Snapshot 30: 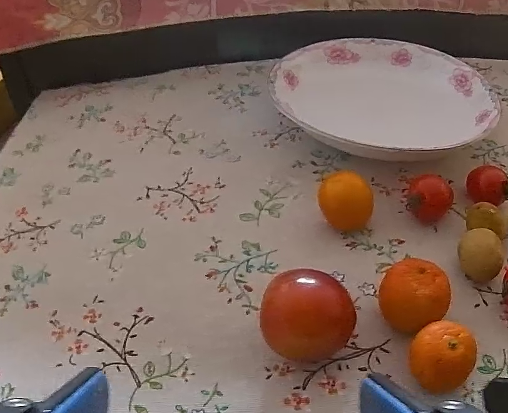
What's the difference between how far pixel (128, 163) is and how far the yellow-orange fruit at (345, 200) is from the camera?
3.2 in
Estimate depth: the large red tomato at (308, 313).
7.5 in
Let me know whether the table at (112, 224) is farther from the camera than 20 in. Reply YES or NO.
NO
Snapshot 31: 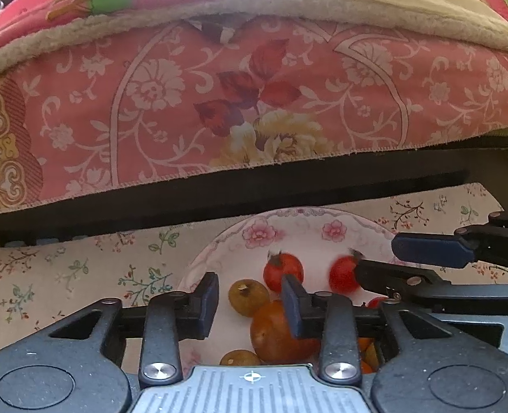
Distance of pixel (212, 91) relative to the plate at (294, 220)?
4.5 in
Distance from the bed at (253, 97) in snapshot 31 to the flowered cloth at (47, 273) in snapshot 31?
9.2 in
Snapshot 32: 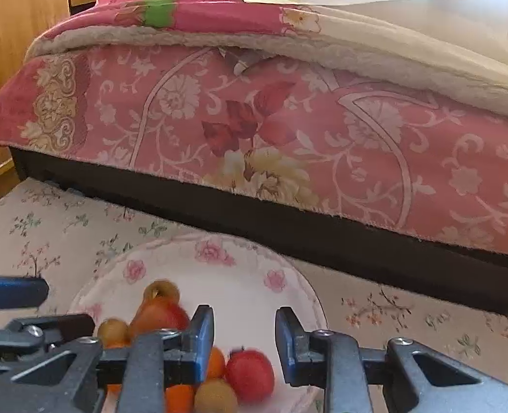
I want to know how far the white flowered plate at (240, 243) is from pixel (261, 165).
2.5 in
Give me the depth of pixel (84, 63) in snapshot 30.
17.4 in
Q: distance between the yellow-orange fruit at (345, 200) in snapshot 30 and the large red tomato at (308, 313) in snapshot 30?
3.5 in
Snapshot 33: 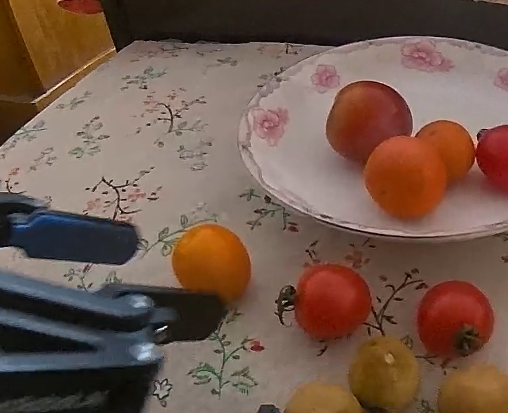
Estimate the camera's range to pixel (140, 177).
11.8 in
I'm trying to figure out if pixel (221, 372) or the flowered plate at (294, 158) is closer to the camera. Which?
pixel (221, 372)
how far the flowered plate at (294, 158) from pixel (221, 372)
4.7 in
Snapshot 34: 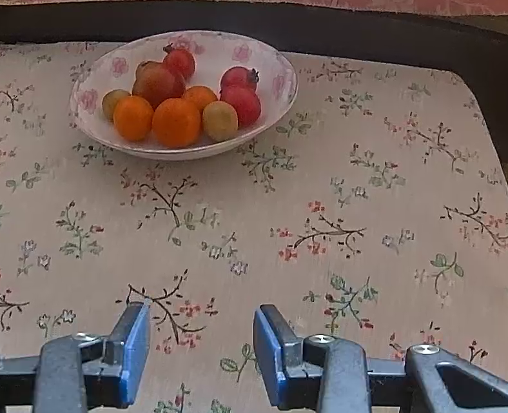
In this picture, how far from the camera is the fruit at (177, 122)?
13.1 in
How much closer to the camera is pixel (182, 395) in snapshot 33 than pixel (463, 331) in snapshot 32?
2.4 in
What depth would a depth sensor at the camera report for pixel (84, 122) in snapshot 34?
13.2 in
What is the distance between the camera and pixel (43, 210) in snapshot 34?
12.3 in
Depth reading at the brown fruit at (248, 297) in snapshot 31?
7.5 in
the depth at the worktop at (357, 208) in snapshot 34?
12.5 in
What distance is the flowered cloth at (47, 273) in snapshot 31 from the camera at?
9.0 in
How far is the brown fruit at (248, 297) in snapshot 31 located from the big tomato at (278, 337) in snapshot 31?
1.5 in
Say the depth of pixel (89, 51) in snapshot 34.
18.6 in
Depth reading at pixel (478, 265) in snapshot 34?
11.1 in
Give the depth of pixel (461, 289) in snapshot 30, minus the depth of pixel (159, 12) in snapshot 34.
-8.8 in
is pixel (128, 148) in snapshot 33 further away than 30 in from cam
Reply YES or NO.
NO
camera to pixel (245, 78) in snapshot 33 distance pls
14.5 in
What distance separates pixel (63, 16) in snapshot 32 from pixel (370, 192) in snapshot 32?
34.0 in
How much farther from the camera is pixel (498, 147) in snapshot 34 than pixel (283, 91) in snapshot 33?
8.1 in
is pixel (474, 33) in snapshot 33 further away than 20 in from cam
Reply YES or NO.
NO
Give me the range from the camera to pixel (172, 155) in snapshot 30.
13.5 in
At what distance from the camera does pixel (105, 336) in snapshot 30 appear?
8.8 in
